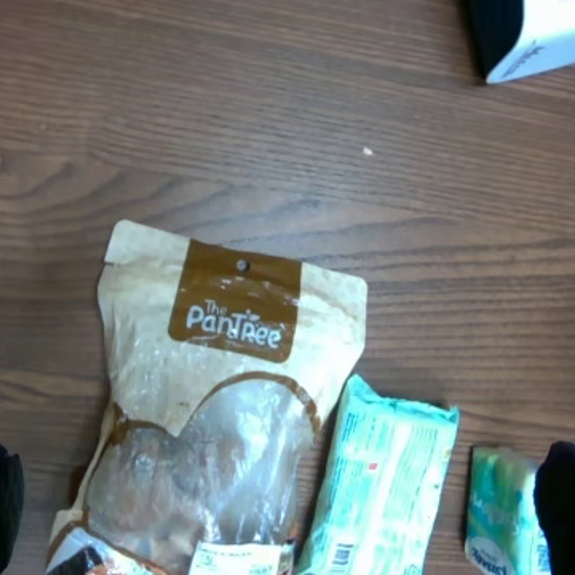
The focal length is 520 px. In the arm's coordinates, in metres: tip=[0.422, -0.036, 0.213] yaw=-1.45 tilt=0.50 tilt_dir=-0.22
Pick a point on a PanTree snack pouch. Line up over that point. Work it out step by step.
PanTree snack pouch: pixel (237, 325)
Going straight down, the gripper lands at: (196, 354)
Gap right in the image: about 0.022 m
Gap up in the image: about 0.015 m
Image right, in the arm's axes = (cos(yaw), sin(yaw)) = (cos(-1.45), sin(-1.45)) = (0.121, -0.993)
Image up, in the arm's axes = (-sin(yaw), cos(yaw)) = (0.993, 0.121)
Move = gap right * image right + gap up * image up = 0.022 * (0.121, -0.993) + 0.015 * (0.993, 0.121) = (0.018, -0.020) m
New position = tip + move = (0.422, -0.036) + (0.018, -0.020) = (0.440, -0.056) m
Length of the move = sqrt(0.018^2 + (-0.020)^2) = 0.027 m
Lined up before the move (within 0.02 m)? 0.027 >= 0.02, so no
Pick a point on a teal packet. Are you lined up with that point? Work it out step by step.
Teal packet: pixel (379, 497)
Going straight down, the gripper lands at: (196, 354)
Gap right in the image: about 0.110 m
Gap up in the image: about -0.087 m
Image right, in the arm's axes = (cos(yaw), sin(yaw)) = (cos(-1.45), sin(-1.45)) = (0.121, -0.993)
Image up, in the arm's axes = (-sin(yaw), cos(yaw)) = (0.993, 0.121)
Move = gap right * image right + gap up * image up = 0.110 * (0.121, -0.993) + (-0.087) * (0.993, 0.121) = (-0.073, -0.120) m
New position = tip + move = (0.422, -0.036) + (-0.073, -0.120) = (0.349, -0.156) m
Length of the move = sqrt((-0.073)^2 + (-0.120)^2) = 0.140 m
Lined up (within 0.02 m)? 0.140 >= 0.02, so no
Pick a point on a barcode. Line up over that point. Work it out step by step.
Barcode: pixel (344, 550)
Going straight down, the gripper lands at: (196, 354)
Gap right in the image: about 0.089 m
Gap up in the image: about -0.117 m
Image right, in the arm's axes = (cos(yaw), sin(yaw)) = (cos(-1.45), sin(-1.45)) = (0.121, -0.993)
Image up, in the arm's axes = (-sin(yaw), cos(yaw)) = (0.993, 0.121)
Move = gap right * image right + gap up * image up = 0.089 * (0.121, -0.993) + (-0.117) * (0.993, 0.121) = (-0.105, -0.103) m
New position = tip + move = (0.422, -0.036) + (-0.105, -0.103) = (0.317, -0.139) m
Length of the move = sqrt((-0.105)^2 + (-0.103)^2) = 0.147 m
Lined up before the move (within 0.02 m)? 0.147 >= 0.02, so no
